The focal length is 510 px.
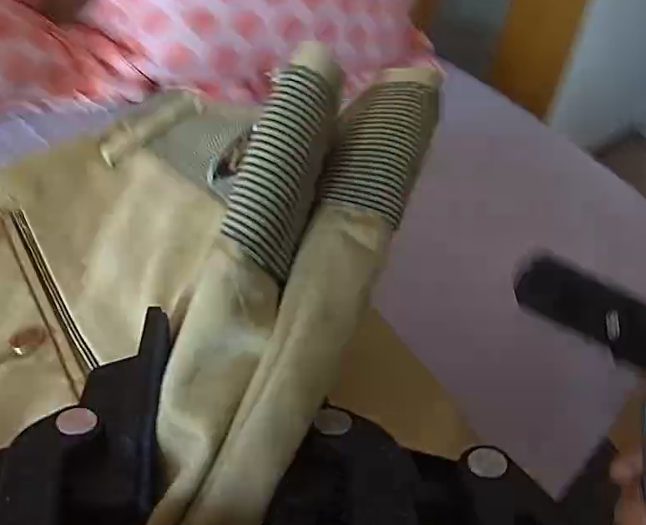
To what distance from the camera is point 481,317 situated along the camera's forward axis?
0.31 metres

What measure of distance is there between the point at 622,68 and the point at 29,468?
2451 millimetres

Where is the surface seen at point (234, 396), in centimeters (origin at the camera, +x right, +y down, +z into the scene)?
(-1.4, 2.2, 8.0)

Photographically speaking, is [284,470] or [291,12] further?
[291,12]

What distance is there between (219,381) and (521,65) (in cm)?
196.5

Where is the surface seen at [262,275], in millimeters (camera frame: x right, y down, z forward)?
(-10, 2, 83)

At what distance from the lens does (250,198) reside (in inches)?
3.26

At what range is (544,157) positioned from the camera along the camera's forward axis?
1.737 feet

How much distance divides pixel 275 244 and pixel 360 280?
0.051ft

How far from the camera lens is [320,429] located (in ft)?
0.28

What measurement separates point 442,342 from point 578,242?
0.21m

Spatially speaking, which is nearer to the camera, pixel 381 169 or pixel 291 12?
pixel 381 169

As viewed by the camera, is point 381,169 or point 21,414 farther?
point 21,414

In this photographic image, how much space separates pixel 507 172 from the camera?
1.557ft

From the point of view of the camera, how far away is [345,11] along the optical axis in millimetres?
478

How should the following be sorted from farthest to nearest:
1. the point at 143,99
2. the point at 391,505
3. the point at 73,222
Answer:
the point at 143,99, the point at 73,222, the point at 391,505

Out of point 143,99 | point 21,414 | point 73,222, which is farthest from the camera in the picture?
point 143,99

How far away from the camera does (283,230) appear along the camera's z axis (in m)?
0.08

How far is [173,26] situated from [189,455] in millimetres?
418

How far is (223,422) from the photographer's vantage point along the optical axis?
0.08 metres

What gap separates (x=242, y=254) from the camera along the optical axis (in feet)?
0.27

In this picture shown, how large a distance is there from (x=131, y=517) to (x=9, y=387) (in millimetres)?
140

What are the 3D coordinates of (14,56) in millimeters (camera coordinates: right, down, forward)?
(-238, -161, 325)
